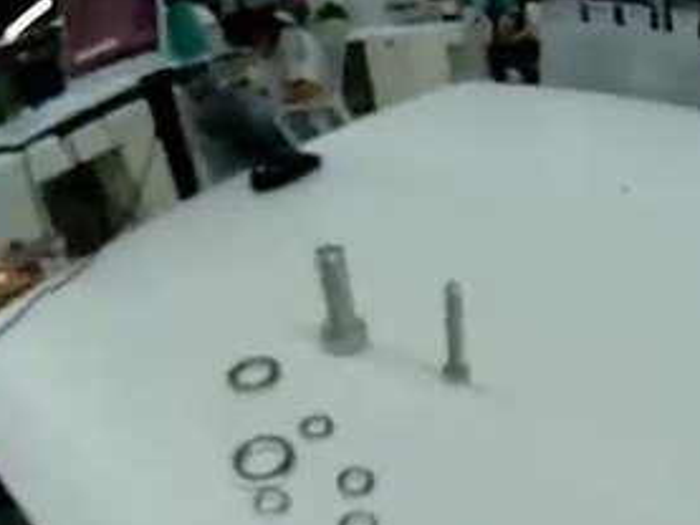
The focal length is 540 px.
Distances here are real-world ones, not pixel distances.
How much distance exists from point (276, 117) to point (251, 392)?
2.010 m

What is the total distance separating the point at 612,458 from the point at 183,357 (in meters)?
0.285

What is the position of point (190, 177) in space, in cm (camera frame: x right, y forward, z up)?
(-28.6, 95.2, 16.3)

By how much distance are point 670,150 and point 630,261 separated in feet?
1.274

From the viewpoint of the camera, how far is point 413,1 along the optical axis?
166.55 inches

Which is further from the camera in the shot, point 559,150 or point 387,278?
point 559,150

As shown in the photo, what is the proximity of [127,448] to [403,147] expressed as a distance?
0.580 m

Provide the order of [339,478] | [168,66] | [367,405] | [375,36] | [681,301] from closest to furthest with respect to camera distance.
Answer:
[339,478], [367,405], [681,301], [168,66], [375,36]

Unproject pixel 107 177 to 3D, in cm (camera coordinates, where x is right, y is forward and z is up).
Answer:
(-104.8, 219.0, 41.1)

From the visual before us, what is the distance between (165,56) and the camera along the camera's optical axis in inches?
26.18

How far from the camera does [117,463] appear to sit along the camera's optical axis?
0.273m

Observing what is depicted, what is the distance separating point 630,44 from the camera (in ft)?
3.163

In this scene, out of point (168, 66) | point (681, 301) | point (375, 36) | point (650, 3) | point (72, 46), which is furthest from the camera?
point (650, 3)

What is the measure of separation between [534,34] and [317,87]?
7.410 feet

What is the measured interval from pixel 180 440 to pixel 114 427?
5.3 centimetres

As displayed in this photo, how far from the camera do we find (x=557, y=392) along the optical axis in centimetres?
28.1

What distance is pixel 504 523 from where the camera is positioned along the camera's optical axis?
211 millimetres

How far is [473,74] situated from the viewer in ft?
11.905

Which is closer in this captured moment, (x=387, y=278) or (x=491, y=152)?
(x=387, y=278)

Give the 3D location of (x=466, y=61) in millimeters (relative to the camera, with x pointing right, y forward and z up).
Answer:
(840, 3555, 1435)

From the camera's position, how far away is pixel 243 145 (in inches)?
87.16

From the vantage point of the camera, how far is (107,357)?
14.86 inches
